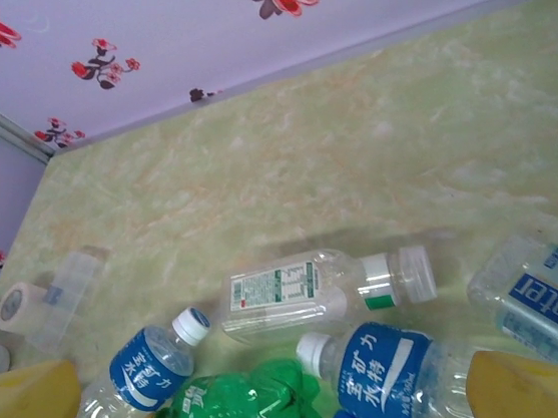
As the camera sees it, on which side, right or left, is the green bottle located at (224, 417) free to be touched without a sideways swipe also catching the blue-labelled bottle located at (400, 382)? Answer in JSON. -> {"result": "left"}
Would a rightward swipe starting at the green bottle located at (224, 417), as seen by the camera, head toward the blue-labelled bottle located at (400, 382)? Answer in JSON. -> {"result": "yes"}
